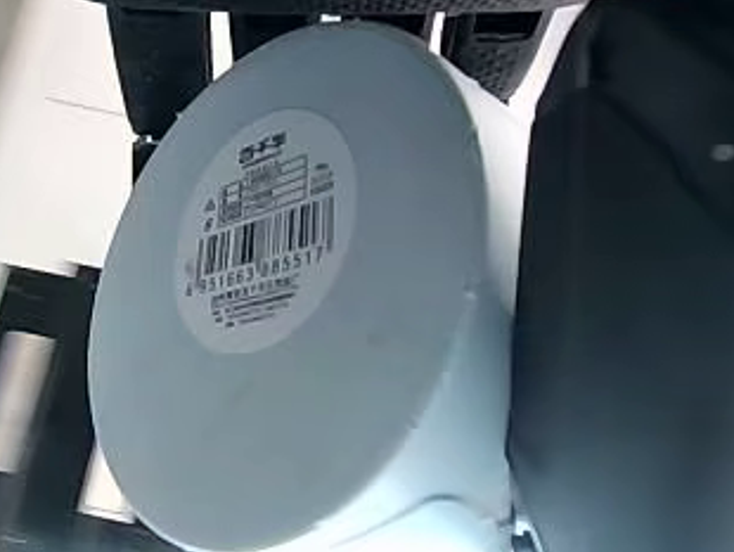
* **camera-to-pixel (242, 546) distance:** 77 millimeters
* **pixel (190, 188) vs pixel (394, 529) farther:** Pixel (190, 188)
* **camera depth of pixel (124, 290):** 105 millimeters
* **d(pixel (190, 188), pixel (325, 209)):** 29 millimeters
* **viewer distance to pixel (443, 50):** 124 millimeters
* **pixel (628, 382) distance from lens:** 56 millimeters
